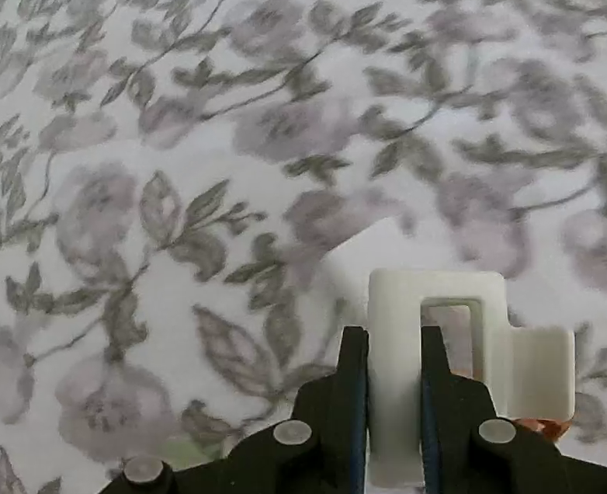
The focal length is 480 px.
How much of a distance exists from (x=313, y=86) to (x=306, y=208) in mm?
93

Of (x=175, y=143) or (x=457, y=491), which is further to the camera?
(x=175, y=143)

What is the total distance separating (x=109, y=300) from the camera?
25.2 centimetres

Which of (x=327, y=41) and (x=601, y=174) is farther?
(x=327, y=41)

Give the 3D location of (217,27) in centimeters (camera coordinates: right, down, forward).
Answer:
(-7.3, -16.9, 34.4)

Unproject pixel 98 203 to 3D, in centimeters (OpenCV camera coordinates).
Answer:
(-13.0, -2.5, 28.0)

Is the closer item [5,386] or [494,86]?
[5,386]

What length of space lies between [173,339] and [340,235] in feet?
0.340

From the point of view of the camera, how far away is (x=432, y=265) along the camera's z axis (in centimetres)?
23.9

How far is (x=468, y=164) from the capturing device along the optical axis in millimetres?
262

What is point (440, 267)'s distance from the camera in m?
0.238

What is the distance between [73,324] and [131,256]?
5.2 centimetres

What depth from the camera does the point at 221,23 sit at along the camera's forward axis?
0.346m

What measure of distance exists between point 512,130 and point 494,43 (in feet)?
0.277

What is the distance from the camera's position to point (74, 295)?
0.837 feet

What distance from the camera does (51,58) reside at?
0.359m

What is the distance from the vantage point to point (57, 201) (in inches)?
11.22

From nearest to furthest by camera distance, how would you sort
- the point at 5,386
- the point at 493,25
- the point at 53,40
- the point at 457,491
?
the point at 457,491, the point at 5,386, the point at 493,25, the point at 53,40

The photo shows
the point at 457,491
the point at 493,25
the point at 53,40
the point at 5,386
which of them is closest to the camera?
the point at 457,491

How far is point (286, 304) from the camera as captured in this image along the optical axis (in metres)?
0.240

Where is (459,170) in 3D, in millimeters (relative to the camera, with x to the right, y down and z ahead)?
(89, -44, 261)

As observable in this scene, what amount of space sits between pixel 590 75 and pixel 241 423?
32.2 centimetres

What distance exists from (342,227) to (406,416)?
0.166 metres
